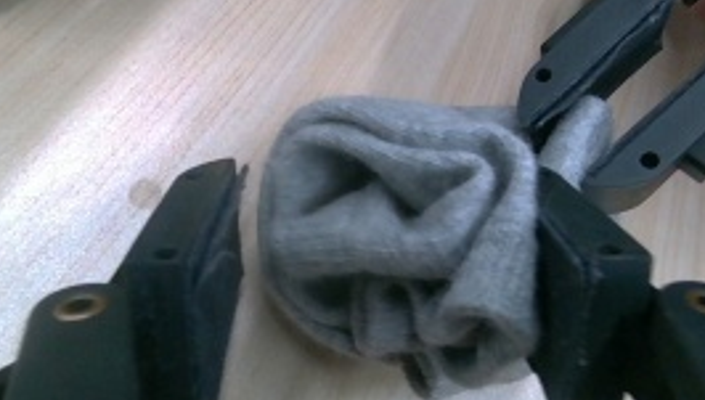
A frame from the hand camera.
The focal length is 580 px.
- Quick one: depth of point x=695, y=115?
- 0.107 m
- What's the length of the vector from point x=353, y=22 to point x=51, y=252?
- 0.093 m
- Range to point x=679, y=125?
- 0.107 m
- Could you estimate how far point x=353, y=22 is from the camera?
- 0.150 m
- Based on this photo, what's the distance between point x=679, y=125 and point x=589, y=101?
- 0.016 m
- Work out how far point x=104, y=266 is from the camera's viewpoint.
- 0.102 m
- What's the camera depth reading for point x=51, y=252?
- 0.099 m
